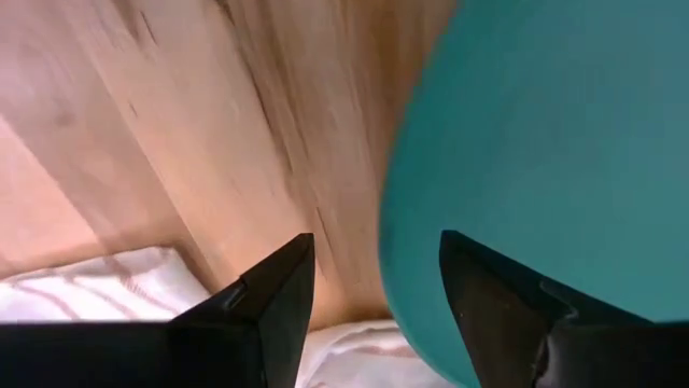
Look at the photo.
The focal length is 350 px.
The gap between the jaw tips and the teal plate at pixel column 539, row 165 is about 80mm.
